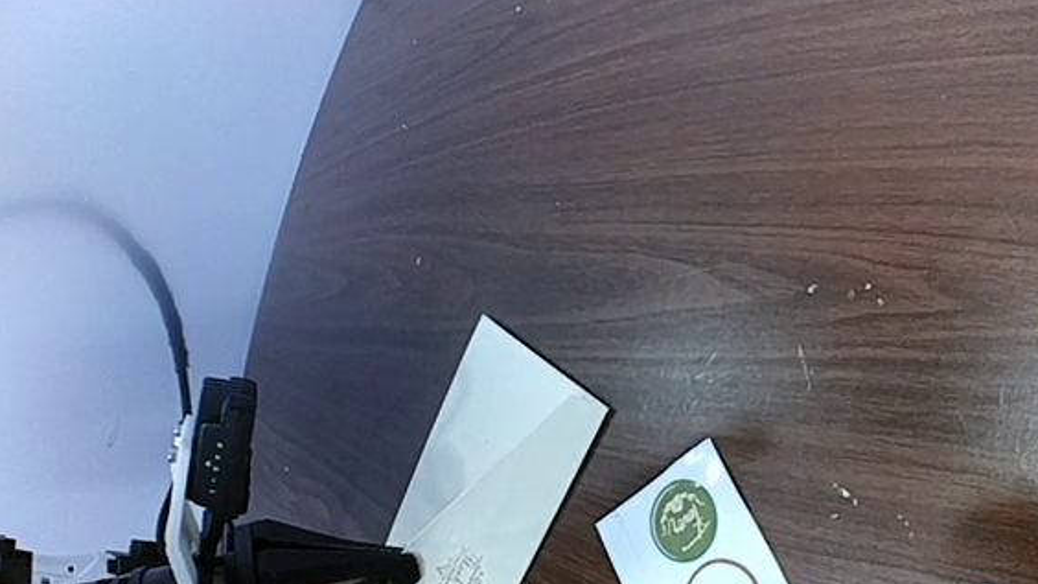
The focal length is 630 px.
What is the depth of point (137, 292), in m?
0.593
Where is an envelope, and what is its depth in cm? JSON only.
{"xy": [518, 426], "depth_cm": 31.2}
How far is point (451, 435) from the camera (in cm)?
34.8
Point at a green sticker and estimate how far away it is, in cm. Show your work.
Pixel: (685, 509)
Edge pixels: (684, 481), (684, 560)
Size in the image = 560 − 481 = 79 px
True size ≈ 3.1 cm
Distance = focal length × true size ÷ size in the image = 630 × 3.1 ÷ 79 = 24.7 cm
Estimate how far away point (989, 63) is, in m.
0.183
